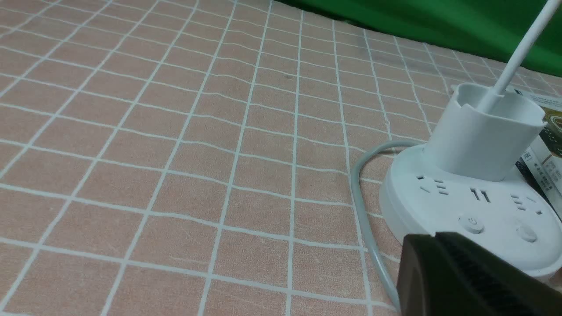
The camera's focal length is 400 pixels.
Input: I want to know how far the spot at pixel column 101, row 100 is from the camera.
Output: 350 mm
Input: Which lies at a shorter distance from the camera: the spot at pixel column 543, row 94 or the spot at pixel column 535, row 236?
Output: the spot at pixel column 535, row 236
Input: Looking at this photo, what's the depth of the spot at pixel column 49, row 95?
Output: 343 mm
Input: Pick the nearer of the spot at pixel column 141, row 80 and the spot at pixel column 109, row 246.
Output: the spot at pixel column 109, row 246
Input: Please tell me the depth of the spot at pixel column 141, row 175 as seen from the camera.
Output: 291 mm
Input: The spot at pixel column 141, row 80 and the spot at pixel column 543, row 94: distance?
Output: 548 mm
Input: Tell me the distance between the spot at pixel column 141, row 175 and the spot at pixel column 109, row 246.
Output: 65 mm
